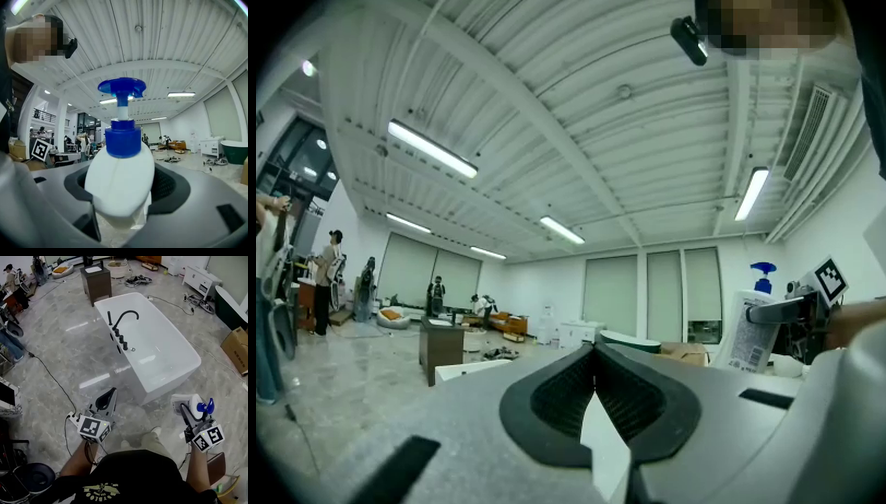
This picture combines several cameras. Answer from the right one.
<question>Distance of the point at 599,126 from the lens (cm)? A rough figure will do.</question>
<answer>147</answer>
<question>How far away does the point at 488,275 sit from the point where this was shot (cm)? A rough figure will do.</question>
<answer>661</answer>
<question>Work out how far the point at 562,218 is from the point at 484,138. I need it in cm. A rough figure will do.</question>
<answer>206</answer>
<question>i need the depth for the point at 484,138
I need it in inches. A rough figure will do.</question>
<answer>66</answer>
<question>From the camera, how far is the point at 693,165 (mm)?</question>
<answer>1641</answer>
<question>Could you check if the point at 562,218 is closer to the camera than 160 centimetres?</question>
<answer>no</answer>
